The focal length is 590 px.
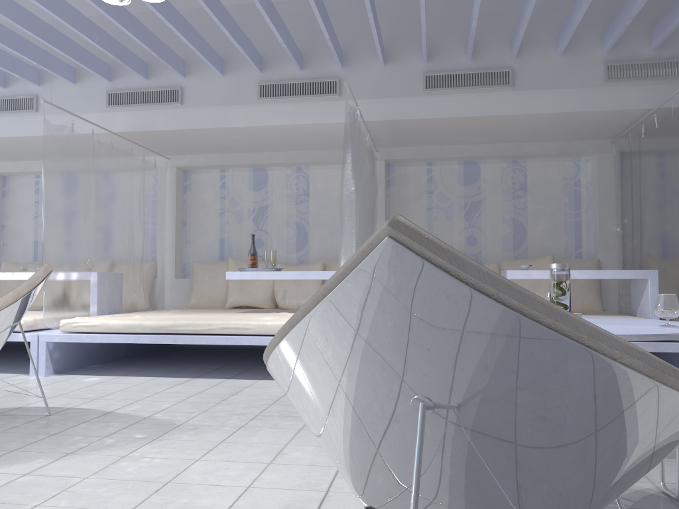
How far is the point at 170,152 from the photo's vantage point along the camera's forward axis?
607cm

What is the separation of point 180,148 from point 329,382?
524cm

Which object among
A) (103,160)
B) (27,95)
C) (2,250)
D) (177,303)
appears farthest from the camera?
(2,250)

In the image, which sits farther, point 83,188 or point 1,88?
point 1,88

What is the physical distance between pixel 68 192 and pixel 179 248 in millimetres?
1834

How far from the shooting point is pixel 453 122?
16.2ft

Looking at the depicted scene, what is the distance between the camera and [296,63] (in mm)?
4830

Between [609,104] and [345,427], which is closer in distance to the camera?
[345,427]

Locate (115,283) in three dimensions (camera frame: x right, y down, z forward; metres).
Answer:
(-1.96, 0.25, 5.15)

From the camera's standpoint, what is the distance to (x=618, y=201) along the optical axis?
17.3 ft

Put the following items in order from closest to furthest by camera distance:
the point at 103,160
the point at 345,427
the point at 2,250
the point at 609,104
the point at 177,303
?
1. the point at 345,427
2. the point at 609,104
3. the point at 103,160
4. the point at 177,303
5. the point at 2,250

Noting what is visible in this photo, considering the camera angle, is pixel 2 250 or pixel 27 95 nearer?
pixel 27 95

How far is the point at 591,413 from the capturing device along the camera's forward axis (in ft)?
2.87

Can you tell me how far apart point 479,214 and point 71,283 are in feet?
12.4

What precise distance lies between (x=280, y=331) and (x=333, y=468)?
1196 mm

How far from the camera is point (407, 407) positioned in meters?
0.96

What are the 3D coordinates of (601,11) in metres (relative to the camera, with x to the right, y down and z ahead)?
(2.06, -1.91, 4.63)

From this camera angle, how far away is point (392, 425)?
994 mm

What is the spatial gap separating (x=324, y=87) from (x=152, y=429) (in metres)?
3.25

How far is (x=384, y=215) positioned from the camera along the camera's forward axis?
5.82m

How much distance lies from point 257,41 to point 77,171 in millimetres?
1854

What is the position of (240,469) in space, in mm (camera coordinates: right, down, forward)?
(-350, 760, 2076)

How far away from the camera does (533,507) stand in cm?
97
